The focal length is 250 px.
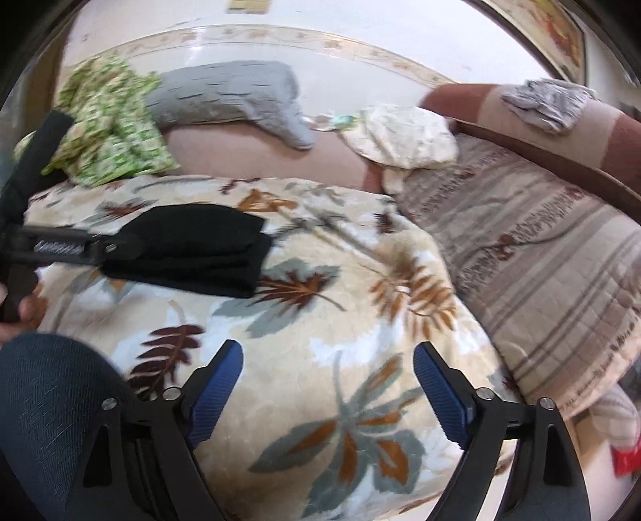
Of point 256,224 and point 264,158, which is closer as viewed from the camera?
point 256,224

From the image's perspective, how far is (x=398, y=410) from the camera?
18.2cm

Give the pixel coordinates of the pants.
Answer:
(200, 249)

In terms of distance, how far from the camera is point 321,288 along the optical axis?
30.1 cm

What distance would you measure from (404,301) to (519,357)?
17.0 cm

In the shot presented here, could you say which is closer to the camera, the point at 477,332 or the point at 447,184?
the point at 477,332

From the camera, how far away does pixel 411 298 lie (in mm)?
295

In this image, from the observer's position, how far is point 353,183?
71.4cm

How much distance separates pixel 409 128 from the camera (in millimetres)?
609

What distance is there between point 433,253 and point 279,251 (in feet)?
0.72

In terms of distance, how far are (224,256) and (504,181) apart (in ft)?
1.74

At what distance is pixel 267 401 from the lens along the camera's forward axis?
0.561ft

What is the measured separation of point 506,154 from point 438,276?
0.44 m

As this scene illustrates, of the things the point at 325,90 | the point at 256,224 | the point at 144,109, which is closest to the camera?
the point at 256,224

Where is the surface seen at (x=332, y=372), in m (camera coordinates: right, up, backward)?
(0.006, -0.084, -0.206)

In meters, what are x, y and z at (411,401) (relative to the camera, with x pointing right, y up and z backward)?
(0.077, -0.113, -0.192)

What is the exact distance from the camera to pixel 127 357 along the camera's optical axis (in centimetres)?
15.4

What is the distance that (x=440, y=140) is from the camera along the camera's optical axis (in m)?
0.57
